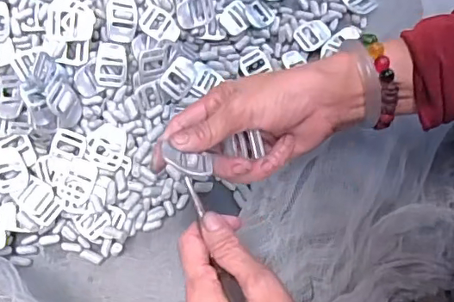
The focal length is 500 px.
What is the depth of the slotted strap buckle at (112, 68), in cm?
45.8
